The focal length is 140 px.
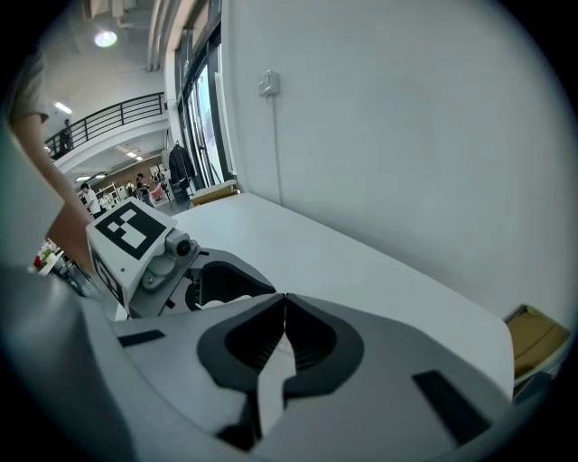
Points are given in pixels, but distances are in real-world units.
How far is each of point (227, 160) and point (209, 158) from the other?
0.707 m

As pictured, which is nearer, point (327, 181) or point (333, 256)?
point (333, 256)

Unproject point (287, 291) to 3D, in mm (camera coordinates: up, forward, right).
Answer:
(-115, 239, -2)

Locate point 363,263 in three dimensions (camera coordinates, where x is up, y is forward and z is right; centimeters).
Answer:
(-7.5, 27.5, 16.5)

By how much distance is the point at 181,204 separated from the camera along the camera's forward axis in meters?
3.137

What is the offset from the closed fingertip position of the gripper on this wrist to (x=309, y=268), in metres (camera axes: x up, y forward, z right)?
(-0.030, 0.173, 0.050)

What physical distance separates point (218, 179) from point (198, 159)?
1093 mm

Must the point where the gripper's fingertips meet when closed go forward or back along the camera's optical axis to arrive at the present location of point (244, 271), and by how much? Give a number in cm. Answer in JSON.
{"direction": "forward", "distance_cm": 6.0}

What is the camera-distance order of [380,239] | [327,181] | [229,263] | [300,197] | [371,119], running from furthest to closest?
1. [300,197]
2. [327,181]
3. [380,239]
4. [371,119]
5. [229,263]

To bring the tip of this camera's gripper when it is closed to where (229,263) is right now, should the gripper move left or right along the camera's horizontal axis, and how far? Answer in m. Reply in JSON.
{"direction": "left", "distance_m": 0.069}

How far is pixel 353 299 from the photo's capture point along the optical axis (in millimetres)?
210

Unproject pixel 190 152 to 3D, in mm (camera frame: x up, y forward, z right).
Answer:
(1755, 2450, -2246)

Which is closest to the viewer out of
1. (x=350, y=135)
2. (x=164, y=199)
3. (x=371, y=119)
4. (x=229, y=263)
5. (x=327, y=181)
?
(x=229, y=263)

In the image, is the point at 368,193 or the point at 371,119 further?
the point at 368,193

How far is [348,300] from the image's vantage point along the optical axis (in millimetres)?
209

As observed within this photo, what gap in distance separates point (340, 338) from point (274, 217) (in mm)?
438

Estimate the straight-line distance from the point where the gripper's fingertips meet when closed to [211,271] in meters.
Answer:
0.099

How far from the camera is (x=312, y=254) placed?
12.32 inches

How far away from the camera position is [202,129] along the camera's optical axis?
5.318ft

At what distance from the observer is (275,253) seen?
1.071 feet

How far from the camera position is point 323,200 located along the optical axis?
45.8cm

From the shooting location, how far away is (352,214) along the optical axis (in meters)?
0.400

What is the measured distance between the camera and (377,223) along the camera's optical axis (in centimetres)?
35.2

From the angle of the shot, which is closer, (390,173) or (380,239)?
(390,173)

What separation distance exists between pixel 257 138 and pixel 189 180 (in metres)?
3.410

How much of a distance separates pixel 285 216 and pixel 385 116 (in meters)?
0.408

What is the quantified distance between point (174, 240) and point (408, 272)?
401 mm
